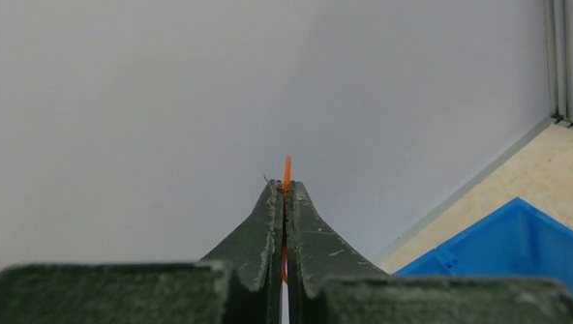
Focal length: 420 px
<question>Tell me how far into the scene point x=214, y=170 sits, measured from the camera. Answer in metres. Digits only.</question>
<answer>0.589</answer>
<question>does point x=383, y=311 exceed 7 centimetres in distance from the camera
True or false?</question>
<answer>False.</answer>
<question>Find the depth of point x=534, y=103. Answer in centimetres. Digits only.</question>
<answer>89.9</answer>
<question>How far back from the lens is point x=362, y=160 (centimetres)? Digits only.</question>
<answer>71.4</answer>
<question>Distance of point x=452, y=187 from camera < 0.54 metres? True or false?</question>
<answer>False.</answer>
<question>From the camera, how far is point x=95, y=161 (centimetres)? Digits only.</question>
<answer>50.6</answer>
